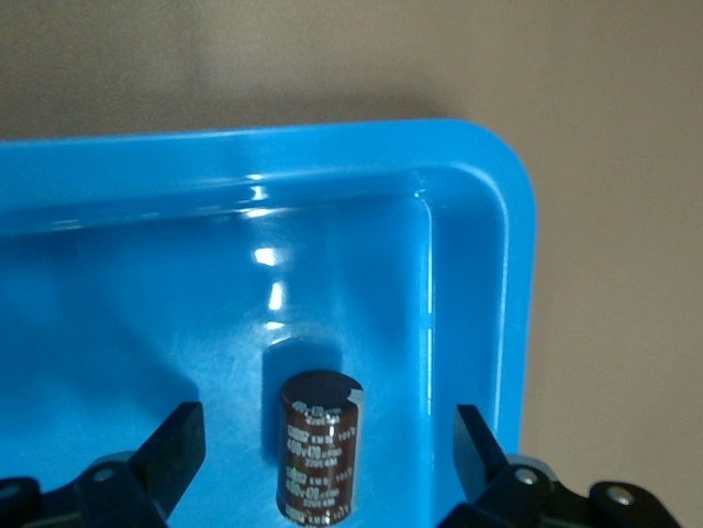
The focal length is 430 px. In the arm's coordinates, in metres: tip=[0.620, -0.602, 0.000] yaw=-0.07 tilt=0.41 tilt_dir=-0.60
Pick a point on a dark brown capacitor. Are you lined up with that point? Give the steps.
Dark brown capacitor: at (323, 400)
Going straight down, the gripper lands at: (328, 429)
Gap right in the picture ≈ -0.006 m
Gap up in the picture ≈ 0.024 m
Picture right, in the arm's axes = (cos(yaw), sin(yaw)) = (cos(-0.07), sin(-0.07)) = (0.998, -0.070)
Picture up, in the arm's axes = (-sin(yaw), cos(yaw)) = (0.070, 0.998)
Move = gap right * picture right + gap up * picture up = -0.006 * (0.998, -0.070) + 0.024 * (0.070, 0.998) = (-0.004, 0.024) m
Goal = tip + move = (0.620, -0.602) + (-0.004, 0.024) = (0.616, -0.578) m
Length of the move = sqrt((-0.004)^2 + 0.024^2) = 0.024 m
Lined up (within 0.02 m)? 0.024 >= 0.02, so no
